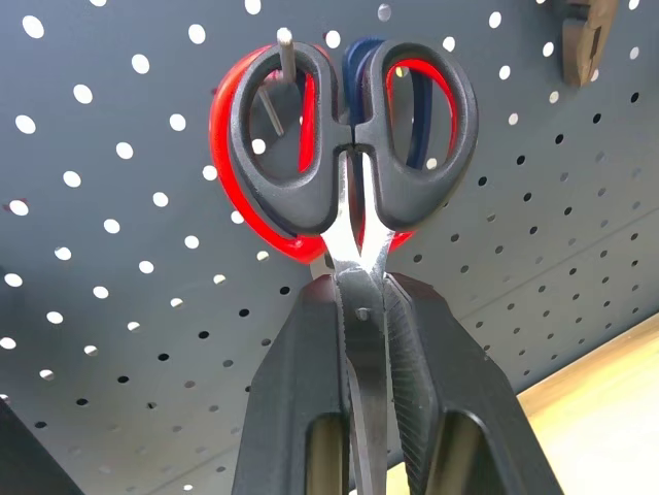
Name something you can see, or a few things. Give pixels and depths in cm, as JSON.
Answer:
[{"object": "small black-handled scissors", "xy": [402, 175], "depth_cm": 9.8}, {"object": "metal hook", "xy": [286, 46], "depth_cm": 11.3}]

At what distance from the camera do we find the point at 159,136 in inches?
6.12

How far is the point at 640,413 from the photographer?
275mm

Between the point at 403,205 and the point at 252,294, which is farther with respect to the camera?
the point at 252,294

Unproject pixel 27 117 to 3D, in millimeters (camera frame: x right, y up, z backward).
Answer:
(-105, 46, -141)

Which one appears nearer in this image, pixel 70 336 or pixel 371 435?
pixel 371 435

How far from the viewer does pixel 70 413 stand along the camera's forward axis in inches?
8.09

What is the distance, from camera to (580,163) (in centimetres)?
22.2

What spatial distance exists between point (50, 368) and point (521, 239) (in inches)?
10.09

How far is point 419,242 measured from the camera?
0.216 metres

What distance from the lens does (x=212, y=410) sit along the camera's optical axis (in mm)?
234

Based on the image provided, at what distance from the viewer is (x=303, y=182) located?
97 millimetres

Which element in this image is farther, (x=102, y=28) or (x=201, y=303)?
(x=201, y=303)

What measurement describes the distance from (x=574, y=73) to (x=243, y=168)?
0.550 ft

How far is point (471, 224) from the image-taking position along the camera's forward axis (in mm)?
221

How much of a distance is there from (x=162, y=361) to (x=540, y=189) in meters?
0.221

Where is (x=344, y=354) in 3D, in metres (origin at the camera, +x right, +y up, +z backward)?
(0.003, -0.018, -0.071)

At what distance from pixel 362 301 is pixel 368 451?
0.040 m
